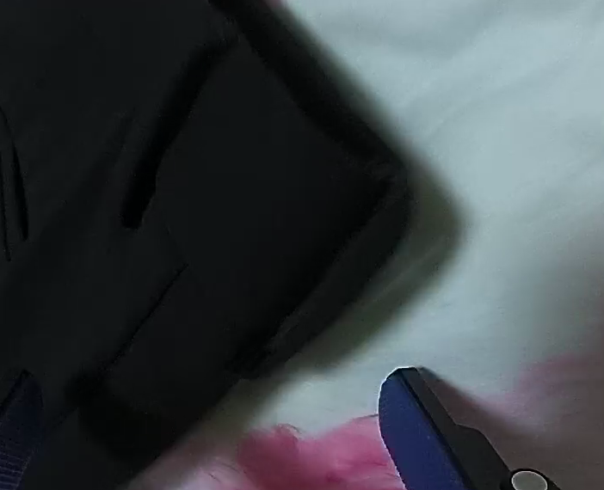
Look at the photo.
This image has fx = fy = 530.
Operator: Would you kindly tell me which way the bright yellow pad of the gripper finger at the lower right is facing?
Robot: The pad on that gripper finger is actually blue rather than yellow, and it faces left.
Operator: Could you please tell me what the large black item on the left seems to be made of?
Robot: It seems to be made of fabric.
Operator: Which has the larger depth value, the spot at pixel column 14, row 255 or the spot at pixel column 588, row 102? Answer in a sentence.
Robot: It would be the spot at pixel column 14, row 255.
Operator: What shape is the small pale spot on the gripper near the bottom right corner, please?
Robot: Round, slightly oval
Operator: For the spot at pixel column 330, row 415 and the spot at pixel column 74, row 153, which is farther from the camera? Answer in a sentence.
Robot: The spot at pixel column 74, row 153 is farther.
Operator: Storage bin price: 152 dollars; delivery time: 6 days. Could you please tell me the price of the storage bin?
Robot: The storage bin's price is 152 dollars.
